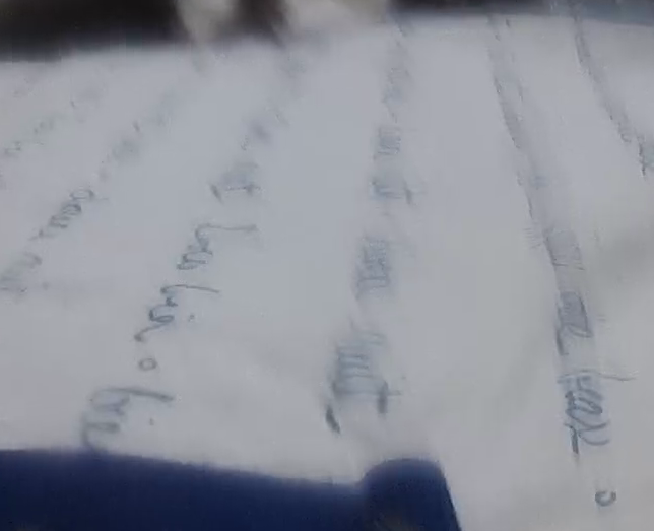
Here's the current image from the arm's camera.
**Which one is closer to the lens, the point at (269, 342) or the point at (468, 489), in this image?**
The point at (468, 489)

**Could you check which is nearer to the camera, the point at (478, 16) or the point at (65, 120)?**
The point at (65, 120)

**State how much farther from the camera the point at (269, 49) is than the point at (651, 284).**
About 0.279 metres

